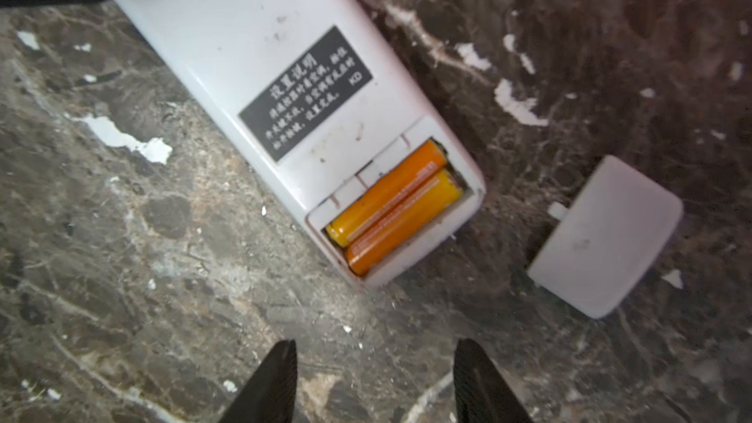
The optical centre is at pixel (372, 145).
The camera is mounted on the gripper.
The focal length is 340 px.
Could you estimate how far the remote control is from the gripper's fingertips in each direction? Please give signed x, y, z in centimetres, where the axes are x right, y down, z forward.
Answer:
(-3.2, -8.8, 0.1)
